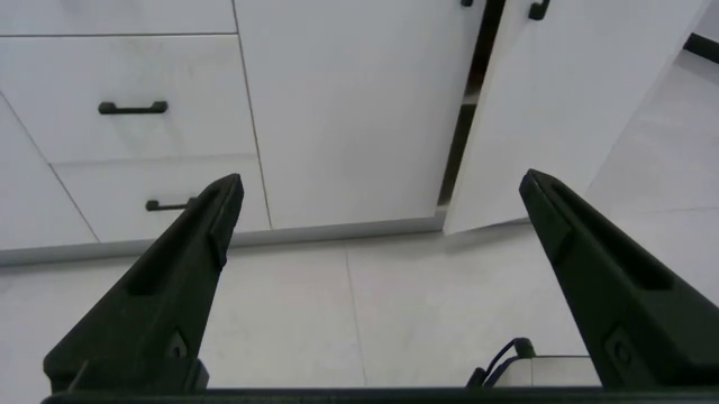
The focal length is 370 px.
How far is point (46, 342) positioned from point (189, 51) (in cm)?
64.2

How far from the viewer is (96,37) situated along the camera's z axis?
53.6 cm

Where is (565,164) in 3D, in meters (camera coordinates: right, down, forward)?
(0.447, -0.097, 0.805)

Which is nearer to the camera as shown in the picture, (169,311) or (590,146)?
(169,311)

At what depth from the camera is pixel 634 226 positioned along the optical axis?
106.8cm

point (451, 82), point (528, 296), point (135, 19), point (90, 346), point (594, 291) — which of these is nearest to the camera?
point (90, 346)

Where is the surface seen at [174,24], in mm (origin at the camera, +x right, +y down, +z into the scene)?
(-274, -271, 536)

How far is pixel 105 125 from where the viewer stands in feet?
2.038

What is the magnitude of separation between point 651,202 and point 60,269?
163.9cm

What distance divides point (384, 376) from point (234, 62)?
623 millimetres

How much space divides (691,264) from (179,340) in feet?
4.250

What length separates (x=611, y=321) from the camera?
0.085 meters

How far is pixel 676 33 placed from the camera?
652 millimetres

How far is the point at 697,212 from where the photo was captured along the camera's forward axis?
113.7cm

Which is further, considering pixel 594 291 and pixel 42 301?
pixel 42 301

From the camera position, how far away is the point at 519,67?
0.644 meters

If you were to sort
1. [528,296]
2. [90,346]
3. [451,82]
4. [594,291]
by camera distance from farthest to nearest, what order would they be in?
[528,296], [451,82], [594,291], [90,346]

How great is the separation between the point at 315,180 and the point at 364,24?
30.8 cm

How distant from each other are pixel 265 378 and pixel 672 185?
1.380 metres

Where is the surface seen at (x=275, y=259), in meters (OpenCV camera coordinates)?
(-0.204, 0.123, 0.885)

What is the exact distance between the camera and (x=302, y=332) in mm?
764

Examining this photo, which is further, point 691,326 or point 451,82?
point 451,82

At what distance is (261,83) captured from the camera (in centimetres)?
60.9
